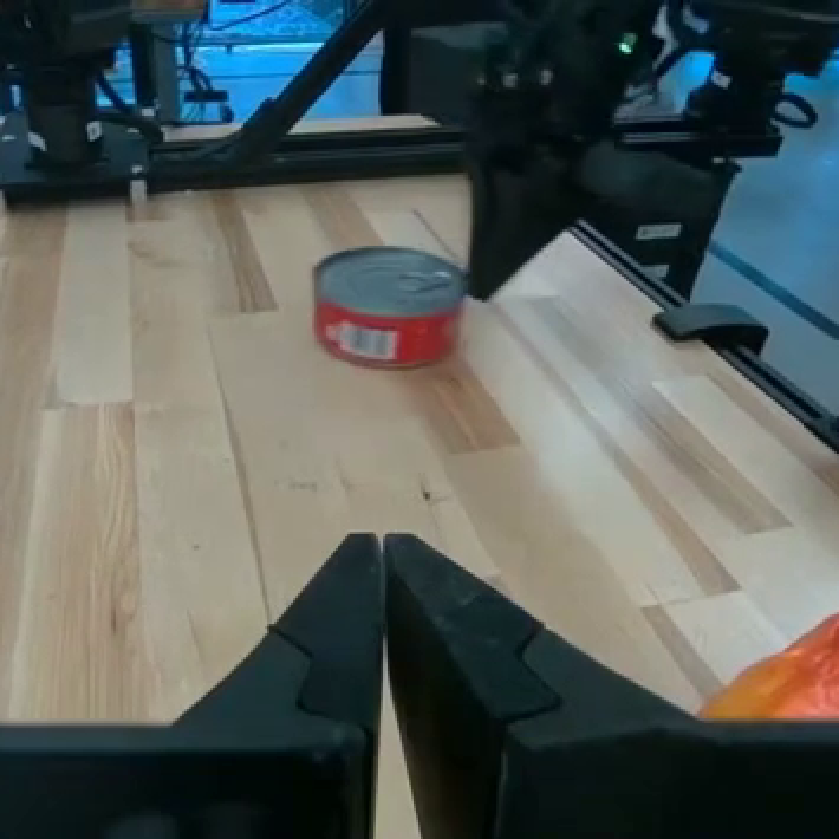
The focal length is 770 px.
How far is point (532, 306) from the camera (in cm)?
46.7
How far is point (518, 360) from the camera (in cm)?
41.6
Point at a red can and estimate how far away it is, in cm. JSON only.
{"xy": [388, 315], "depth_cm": 39.1}
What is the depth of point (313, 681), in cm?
6.4
